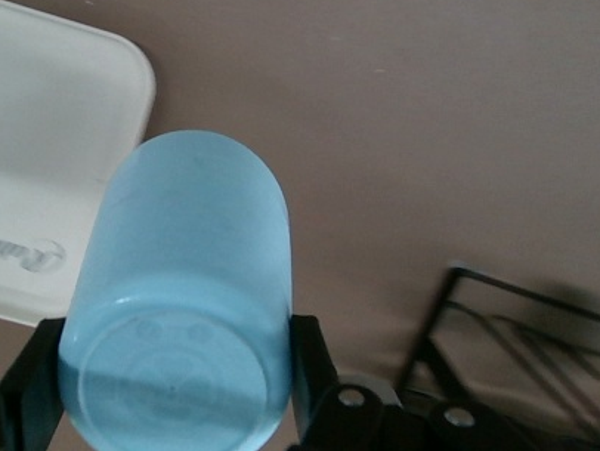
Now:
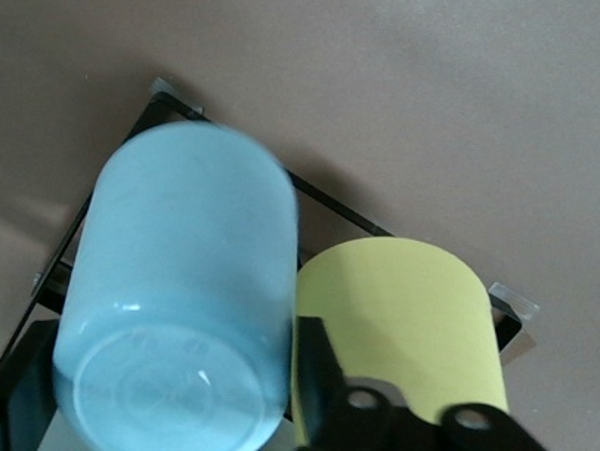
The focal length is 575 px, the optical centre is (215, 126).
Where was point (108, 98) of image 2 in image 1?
[425, 281]
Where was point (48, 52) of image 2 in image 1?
[384, 262]
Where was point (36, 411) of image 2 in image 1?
on the gripper
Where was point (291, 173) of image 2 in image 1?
[546, 299]
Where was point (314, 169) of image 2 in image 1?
[560, 292]
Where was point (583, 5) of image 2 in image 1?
out of view
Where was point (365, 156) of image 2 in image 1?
[592, 276]
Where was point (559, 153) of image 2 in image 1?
out of view
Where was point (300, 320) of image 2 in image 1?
on the gripper
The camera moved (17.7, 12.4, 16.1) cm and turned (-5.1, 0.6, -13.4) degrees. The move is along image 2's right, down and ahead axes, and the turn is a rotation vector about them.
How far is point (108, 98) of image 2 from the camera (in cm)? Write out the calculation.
In image 1: (425, 281)
Lens distortion: small
Corrected for the turn = (425, 281) rotated by (5.1, -0.6, 13.4) degrees = (379, 269)
Shift in x = 379 - 108 = 271 px
Pixels from centre = 379 - 215 = 164 px
Depth = (focal length * move right - pixels from centre * move ahead) / shift = (575 * 17.7 - 164 * 16.1) / 271 = (10177.5 - 2640.4) / 271 = 7537.1 / 271 = 27.8 cm
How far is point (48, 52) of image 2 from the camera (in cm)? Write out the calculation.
In image 1: (384, 262)
Lens distortion: small
Corrected for the turn = (384, 262) rotated by (5.1, -0.6, 13.4) degrees = (345, 243)
Shift in x = 345 - 48 = 297 px
Pixels from centre = 345 - 215 = 130 px
Depth = (focal length * move right - pixels from centre * move ahead) / shift = (575 * 17.7 - 130 * 16.1) / 297 = (10177.5 - 2093) / 297 = 8084.5 / 297 = 27.2 cm
